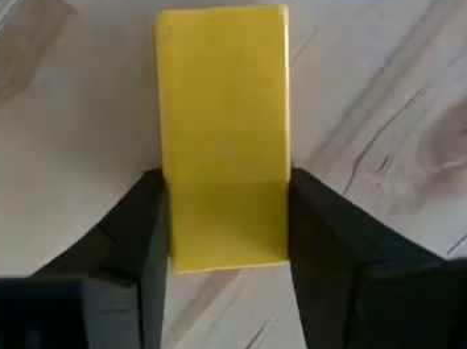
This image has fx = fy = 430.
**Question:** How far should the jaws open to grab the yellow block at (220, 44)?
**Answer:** 0.028 meters

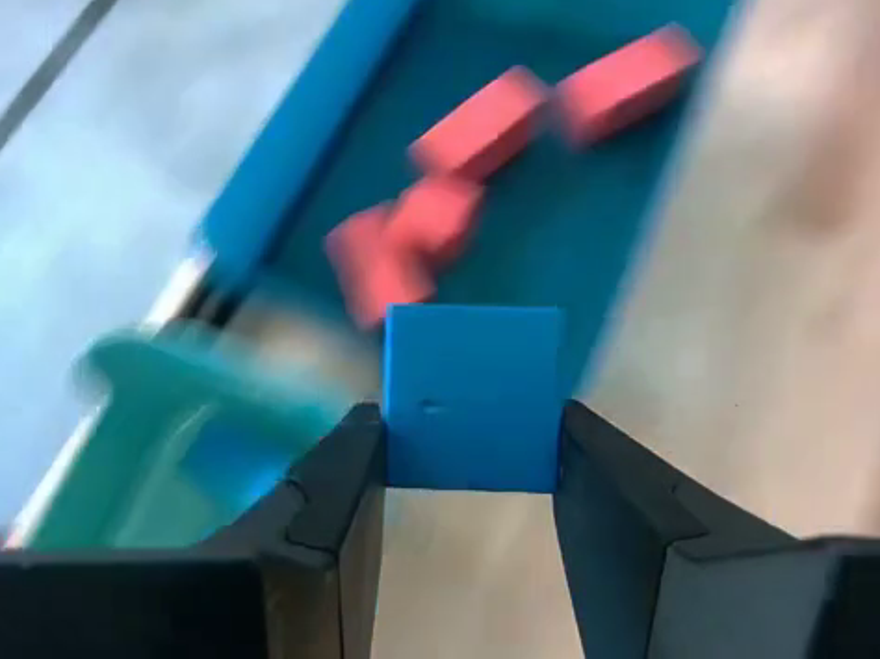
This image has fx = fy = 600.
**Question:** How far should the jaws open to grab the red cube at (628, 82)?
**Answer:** 0.039 meters

